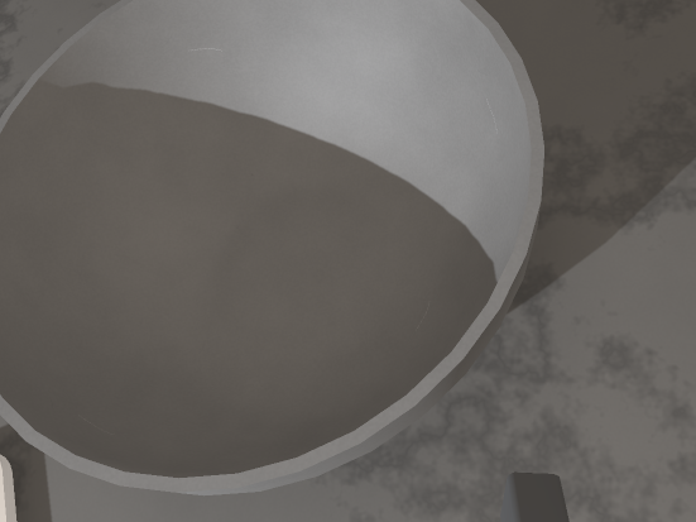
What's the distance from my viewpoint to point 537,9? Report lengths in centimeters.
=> 28.3 cm
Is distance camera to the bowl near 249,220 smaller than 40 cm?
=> yes
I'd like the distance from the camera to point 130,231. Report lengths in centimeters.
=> 26.4 cm
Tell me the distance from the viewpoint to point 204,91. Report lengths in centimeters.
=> 26.8 cm
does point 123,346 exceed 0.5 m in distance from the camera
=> no
